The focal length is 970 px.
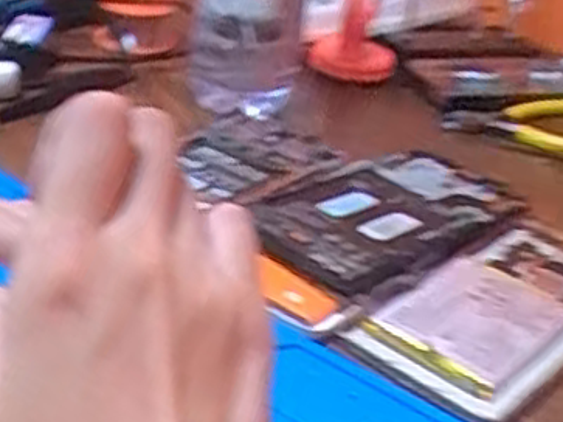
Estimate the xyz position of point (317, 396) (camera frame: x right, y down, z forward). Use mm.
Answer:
(13, 67, 350)

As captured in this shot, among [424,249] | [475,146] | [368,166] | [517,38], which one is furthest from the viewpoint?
[517,38]

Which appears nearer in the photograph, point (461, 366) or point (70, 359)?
point (70, 359)

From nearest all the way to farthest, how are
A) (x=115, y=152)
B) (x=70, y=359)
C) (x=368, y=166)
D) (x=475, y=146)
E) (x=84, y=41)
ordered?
(x=70, y=359), (x=115, y=152), (x=368, y=166), (x=475, y=146), (x=84, y=41)

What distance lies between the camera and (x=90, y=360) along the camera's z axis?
21.5 cm

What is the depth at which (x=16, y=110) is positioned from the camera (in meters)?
0.532

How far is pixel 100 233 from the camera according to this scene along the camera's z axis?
0.734 feet

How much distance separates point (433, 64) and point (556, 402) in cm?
31.2

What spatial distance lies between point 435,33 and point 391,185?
0.779ft

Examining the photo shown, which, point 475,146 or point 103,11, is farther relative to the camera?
point 103,11

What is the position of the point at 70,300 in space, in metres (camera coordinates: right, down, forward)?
(-0.048, 0.020, 0.216)

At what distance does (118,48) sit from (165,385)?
0.448 m

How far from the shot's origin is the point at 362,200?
0.463 meters

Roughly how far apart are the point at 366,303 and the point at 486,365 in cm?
5.3

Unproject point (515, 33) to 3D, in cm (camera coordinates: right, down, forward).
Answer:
(16.7, -12.7, 70.2)

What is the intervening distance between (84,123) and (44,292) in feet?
0.144

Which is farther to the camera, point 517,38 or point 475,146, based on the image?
point 517,38

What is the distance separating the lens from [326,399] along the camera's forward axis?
1.144 feet

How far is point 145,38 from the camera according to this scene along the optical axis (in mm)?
672

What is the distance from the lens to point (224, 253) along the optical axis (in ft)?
0.814

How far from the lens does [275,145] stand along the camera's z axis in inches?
19.60

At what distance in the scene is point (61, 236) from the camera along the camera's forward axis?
222 millimetres

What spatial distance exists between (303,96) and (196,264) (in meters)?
0.395
